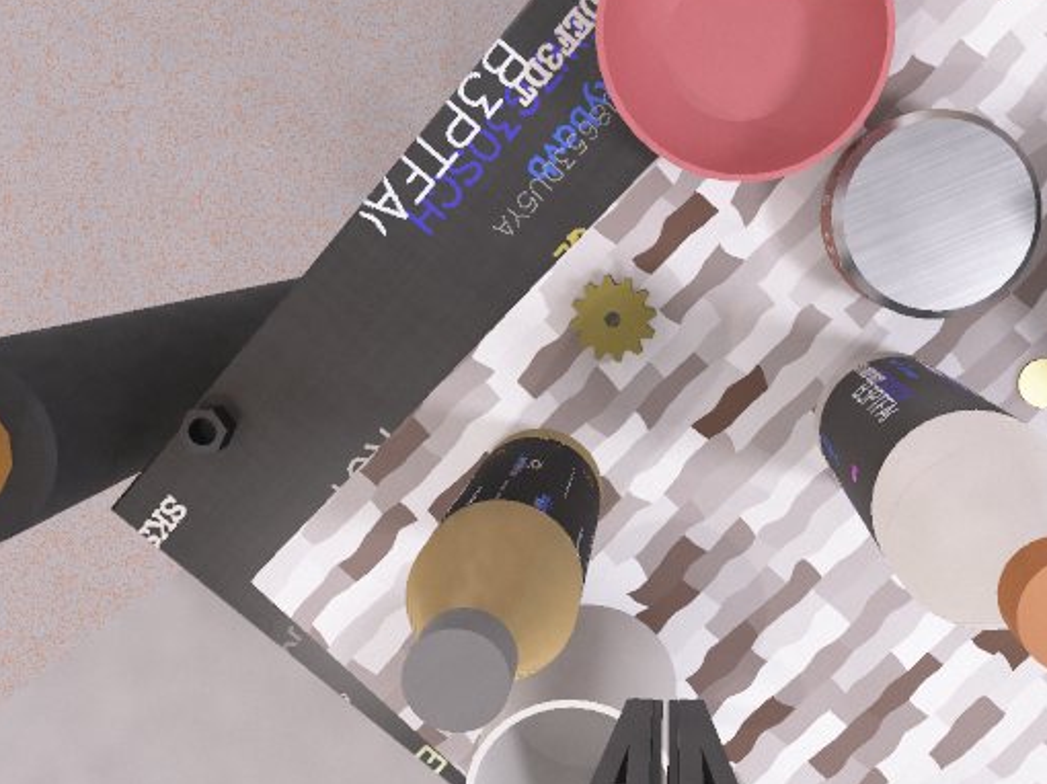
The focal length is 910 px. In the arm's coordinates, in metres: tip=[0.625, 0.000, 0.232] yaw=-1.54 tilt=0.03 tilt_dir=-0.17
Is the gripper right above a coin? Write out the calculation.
Coin: at (1041, 382)
Spot straight below the gripper: (666, 383)
Error right in the picture ≈ 0.166 m
Error up in the picture ≈ 0.003 m
Picture right, in the arm's axes = (cos(yaw), sin(yaw)) = (cos(-1.54), sin(-1.54)) = (0.031, -1.000)
Picture up, in the arm's axes = (-sin(yaw), cos(yaw)) = (1.000, 0.031)
Move = error right · picture right + error up · picture up = 0.166 · (0.031, -1.000) + 0.003 · (1.000, 0.031) = (0.008, -0.166) m
Target = tip + move = (0.625, 0.000) + (0.008, -0.166) = (0.633, -0.166) m
Distance to move = √(0.008² + (-0.166)²) = 0.166 m
Lined up (within 0.02 m)? 0.166 ≥ 0.02, so no
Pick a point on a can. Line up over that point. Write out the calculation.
Can: at (931, 214)
Spot straight below the gripper: (666, 383)
Error right in the picture ≈ 0.104 m
Error up in the picture ≈ 0.077 m
Picture right, in the arm's axes = (cos(yaw), sin(yaw)) = (cos(-1.54), sin(-1.54)) = (0.031, -1.000)
Picture up, in the arm's axes = (-sin(yaw), cos(yaw)) = (1.000, 0.031)
Move = error right · picture right + error up · picture up = 0.104 · (0.031, -1.000) + 0.077 · (1.000, 0.031) = (0.080, -0.102) m
Target = tip + move = (0.625, 0.000) + (0.080, -0.102) = (0.705, -0.102) m
Distance to move = √(0.080² + (-0.102)²) = 0.130 m
Lined up already (within 0.02 m)? 0.130 ≥ 0.02, so no
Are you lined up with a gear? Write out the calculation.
Gear: at (612, 333)
Spot straight below the gripper: (666, 383)
Error right in the picture ≈ -0.024 m
Error up in the picture ≈ 0.024 m
Picture right, in the arm's axes = (cos(yaw), sin(yaw)) = (cos(-1.54), sin(-1.54)) = (0.031, -1.000)
Picture up, in the arm's axes = (-sin(yaw), cos(yaw)) = (1.000, 0.031)
Move = error right · picture right + error up · picture up = -0.024 · (0.031, -1.000) + 0.024 · (1.000, 0.031) = (0.023, 0.025) m
Target = tip + move = (0.625, 0.000) + (0.023, 0.025) = (0.648, 0.025) m
Distance to move = √(0.023² + 0.025²) = 0.034 m
Lined up (within 0.02 m)? 0.034 ≥ 0.02, so no
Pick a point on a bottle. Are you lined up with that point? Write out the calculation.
Bottle: at (499, 579)
Spot straight below the gripper: (666, 383)
Error right in the picture ≈ -0.050 m
Error up in the picture ≈ -0.033 m
Picture right, in the arm's axes = (cos(yaw), sin(yaw)) = (cos(-1.54), sin(-1.54)) = (0.031, -1.000)
Picture up, in the arm's axes = (-sin(yaw), cos(yaw)) = (1.000, 0.031)
Move = error right · picture right + error up · picture up = -0.050 · (0.031, -1.000) + (-0.033) · (1.000, 0.031) = (-0.035, 0.049) m
Target = tip + move = (0.625, 0.000) + (-0.035, 0.049) = (0.590, 0.049) m
Distance to move = √((-0.035)² + 0.049²) = 0.060 m
Lined up (within 0.02 m)? 0.060 ≥ 0.02, so no
